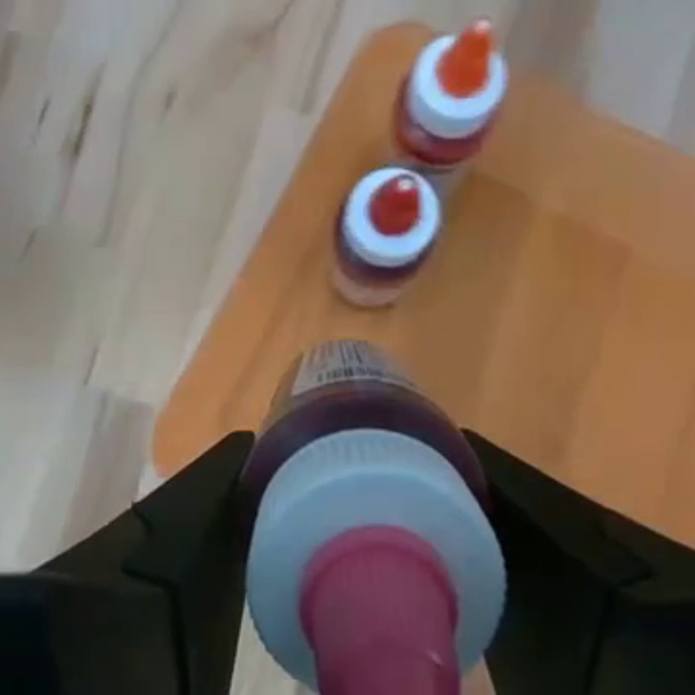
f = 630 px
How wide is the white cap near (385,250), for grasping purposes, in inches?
It's about 1.2 inches across.
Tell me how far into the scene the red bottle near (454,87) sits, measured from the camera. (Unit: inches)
7.2 inches, roughly.
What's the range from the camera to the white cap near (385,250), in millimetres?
185 millimetres, roughly.
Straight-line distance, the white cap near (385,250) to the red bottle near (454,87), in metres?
Looks like 0.051 metres.
